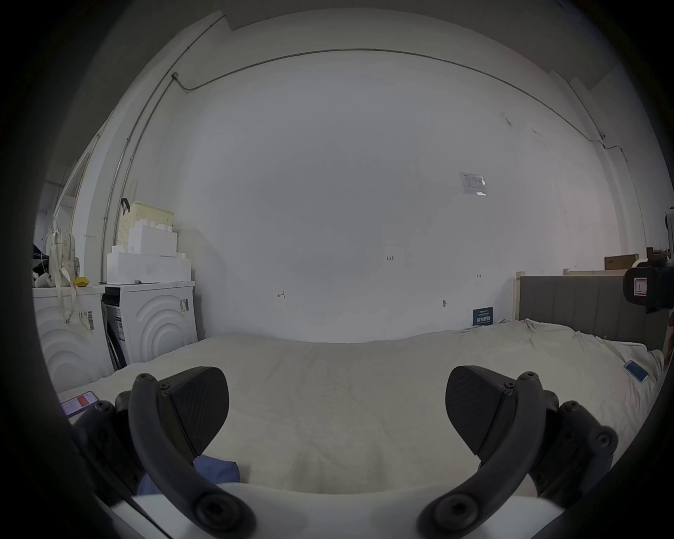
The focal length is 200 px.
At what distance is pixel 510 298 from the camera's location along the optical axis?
1.053m

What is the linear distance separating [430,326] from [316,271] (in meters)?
0.760

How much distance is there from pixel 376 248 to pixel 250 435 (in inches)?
40.78

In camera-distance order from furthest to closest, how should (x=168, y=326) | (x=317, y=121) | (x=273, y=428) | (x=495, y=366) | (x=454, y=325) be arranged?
(x=317, y=121) > (x=454, y=325) > (x=168, y=326) > (x=495, y=366) > (x=273, y=428)

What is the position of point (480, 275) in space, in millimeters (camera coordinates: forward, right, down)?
(1080, 923, 38)

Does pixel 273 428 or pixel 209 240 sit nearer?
pixel 273 428

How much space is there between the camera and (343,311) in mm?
1120

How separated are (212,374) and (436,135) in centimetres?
165.7

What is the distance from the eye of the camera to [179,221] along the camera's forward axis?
47.87 inches

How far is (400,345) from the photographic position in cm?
93.4

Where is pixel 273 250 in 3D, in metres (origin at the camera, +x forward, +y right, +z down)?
(1.163, -0.387, -0.120)

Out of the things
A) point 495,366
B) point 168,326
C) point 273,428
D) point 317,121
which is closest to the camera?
point 273,428

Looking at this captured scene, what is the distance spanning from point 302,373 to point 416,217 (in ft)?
3.385

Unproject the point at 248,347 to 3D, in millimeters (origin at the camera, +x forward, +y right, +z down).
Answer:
(901, -454, 394)

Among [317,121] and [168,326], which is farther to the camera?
[317,121]

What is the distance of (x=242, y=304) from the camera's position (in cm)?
116.5

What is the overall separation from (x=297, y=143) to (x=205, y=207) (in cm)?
80.5

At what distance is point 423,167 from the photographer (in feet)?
3.672

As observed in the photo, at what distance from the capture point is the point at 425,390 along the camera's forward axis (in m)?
0.500

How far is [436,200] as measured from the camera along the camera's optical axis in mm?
1110

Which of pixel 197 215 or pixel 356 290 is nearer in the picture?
pixel 356 290

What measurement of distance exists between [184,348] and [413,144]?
183.2 centimetres

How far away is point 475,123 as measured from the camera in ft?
3.588
